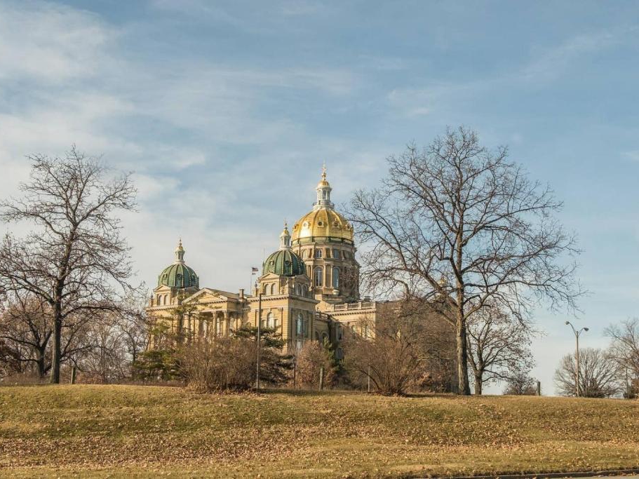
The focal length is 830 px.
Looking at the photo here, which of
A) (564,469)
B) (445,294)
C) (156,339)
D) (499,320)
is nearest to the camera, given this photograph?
(564,469)

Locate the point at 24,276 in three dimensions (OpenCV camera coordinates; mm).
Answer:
(-12501, 1575, 35260)

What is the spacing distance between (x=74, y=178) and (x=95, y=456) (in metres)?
17.0

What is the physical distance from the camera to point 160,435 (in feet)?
81.6

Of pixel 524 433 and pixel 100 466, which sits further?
pixel 524 433

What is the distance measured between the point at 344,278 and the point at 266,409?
13970mm

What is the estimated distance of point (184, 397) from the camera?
29.5 metres

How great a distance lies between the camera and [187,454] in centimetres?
2281

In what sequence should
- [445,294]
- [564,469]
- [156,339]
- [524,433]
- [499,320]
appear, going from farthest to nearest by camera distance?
[156,339], [499,320], [445,294], [524,433], [564,469]

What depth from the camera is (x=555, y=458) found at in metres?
21.4

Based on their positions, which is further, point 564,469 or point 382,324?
point 382,324

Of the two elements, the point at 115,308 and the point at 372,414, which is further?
the point at 115,308

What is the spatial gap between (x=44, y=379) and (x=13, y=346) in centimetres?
809

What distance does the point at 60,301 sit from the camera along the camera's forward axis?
35808 mm

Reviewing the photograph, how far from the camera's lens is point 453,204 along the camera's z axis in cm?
3497

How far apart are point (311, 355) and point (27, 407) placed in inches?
1741

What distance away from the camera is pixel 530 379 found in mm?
78043

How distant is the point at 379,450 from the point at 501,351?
120 ft

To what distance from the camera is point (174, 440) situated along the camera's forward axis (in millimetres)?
24328

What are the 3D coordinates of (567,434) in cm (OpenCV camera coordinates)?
(805, 634, 2688)

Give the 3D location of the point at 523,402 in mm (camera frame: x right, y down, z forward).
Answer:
(7697, 6163, 31201)

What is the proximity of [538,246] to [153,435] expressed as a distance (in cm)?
1745

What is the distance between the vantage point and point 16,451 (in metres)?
23.2
